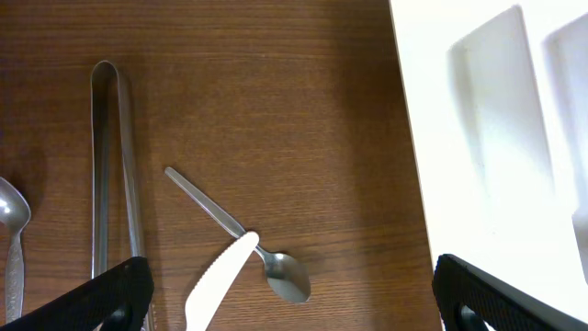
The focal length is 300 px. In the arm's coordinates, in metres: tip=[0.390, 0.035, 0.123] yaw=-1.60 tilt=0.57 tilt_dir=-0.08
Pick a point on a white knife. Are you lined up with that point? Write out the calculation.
White knife: at (207, 294)
Spot straight below the gripper: (287, 231)
Error right in the image ≈ -0.059 m
Error up in the image ≈ -0.046 m
Image right, in the arm's axes = (cos(yaw), sin(yaw)) = (cos(-1.60), sin(-1.60)) = (-0.029, -1.000)
Image up, in the arm's axes = (-sin(yaw), cos(yaw)) = (1.000, -0.029)
Move = error right * image right + error up * image up = -0.059 * (-0.029, -1.000) + (-0.046) * (1.000, -0.029) = (-0.044, 0.060) m
New position = tip + move = (0.390, 0.035) + (-0.044, 0.060) = (0.346, 0.095) m
Length of the move = sqrt((-0.044)^2 + 0.060^2) = 0.074 m
Lined up (within 0.02 m)? 0.074 >= 0.02, so no
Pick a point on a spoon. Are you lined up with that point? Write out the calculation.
Spoon: at (287, 274)
Spot straight below the gripper: (287, 231)
Error right in the image ≈ 0.000 m
Error up in the image ≈ -0.030 m
Image right, in the arm's axes = (cos(yaw), sin(yaw)) = (cos(-1.60), sin(-1.60)) = (-0.029, -1.000)
Image up, in the arm's axes = (-sin(yaw), cos(yaw)) = (1.000, -0.029)
Move = error right * image right + error up * image up = 0.000 * (-0.029, -1.000) + (-0.030) * (1.000, -0.029) = (-0.030, 0.001) m
New position = tip + move = (0.390, 0.035) + (-0.030, 0.001) = (0.360, 0.036) m
Length of the move = sqrt((-0.030)^2 + 0.001^2) = 0.030 m
Lined up (within 0.02 m)? 0.030 >= 0.02, so no
